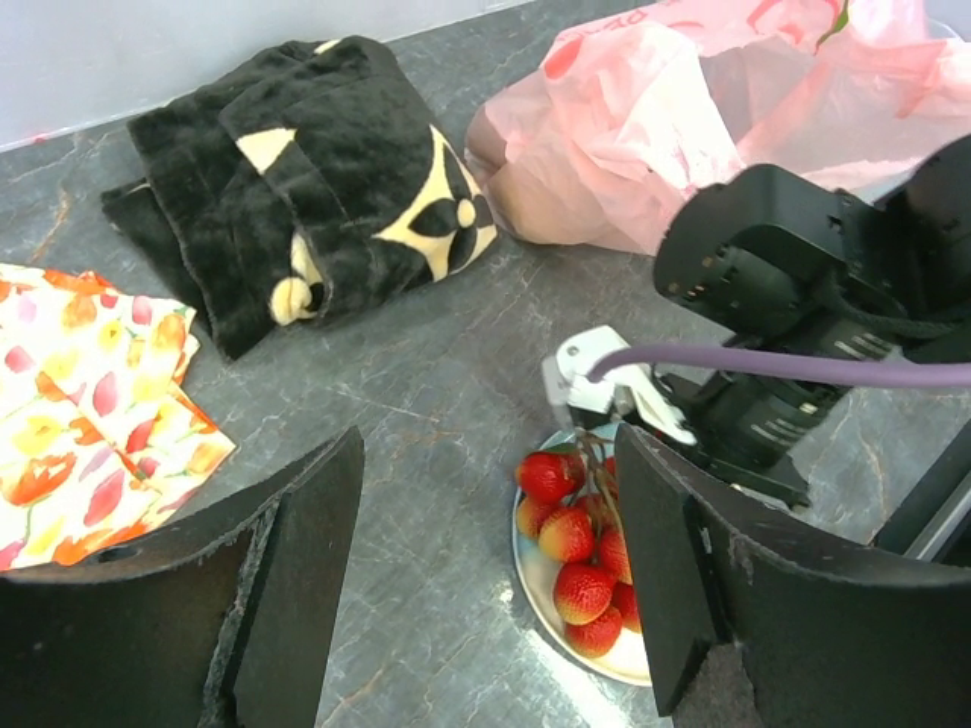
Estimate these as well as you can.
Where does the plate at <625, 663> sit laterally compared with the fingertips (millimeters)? For the plate at <625, 663>: 97 millimeters to the right.
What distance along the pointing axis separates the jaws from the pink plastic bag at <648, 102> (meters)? Something like 0.232 meters.
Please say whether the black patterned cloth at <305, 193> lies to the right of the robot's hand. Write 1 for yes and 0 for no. 0
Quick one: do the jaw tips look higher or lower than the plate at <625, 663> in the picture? The jaw tips are higher in the picture.
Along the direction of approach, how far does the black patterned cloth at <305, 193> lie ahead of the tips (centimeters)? Around 31.4 centimeters forward.
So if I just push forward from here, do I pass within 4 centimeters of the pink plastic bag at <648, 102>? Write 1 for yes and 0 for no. 0
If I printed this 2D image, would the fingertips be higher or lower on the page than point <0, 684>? In the 2D image, the fingertips appear higher than point <0, 684>.
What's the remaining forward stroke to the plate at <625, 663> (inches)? 1.0 inches or so.
